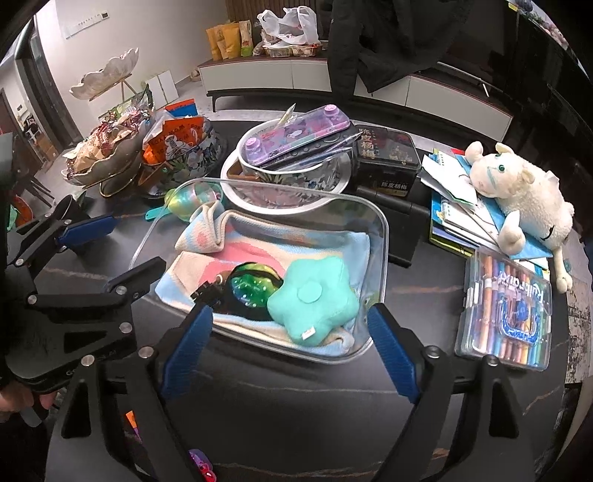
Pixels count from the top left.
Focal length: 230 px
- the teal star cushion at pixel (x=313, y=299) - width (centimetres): 7
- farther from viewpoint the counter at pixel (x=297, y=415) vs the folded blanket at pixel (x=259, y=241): folded blanket
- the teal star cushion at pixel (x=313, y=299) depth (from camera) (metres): 0.18
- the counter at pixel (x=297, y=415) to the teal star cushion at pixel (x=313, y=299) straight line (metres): 0.14
